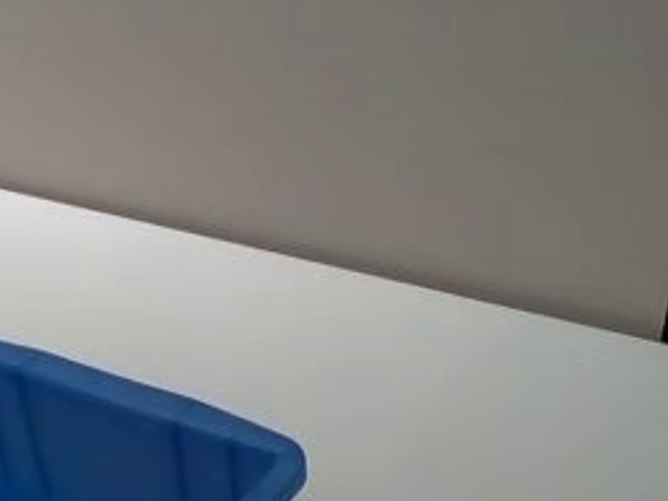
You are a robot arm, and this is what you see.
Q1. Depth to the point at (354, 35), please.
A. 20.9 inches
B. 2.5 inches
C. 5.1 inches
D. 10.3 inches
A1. A. 20.9 inches

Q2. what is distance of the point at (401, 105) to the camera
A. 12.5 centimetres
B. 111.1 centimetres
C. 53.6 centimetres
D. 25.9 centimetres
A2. C. 53.6 centimetres

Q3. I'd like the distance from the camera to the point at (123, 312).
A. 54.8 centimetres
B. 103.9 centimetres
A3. A. 54.8 centimetres

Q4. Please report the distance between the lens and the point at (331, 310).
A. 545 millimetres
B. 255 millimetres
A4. A. 545 millimetres

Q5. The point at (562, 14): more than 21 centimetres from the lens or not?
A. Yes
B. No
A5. A. Yes

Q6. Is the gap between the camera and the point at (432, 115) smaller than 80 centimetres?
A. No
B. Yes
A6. B. Yes

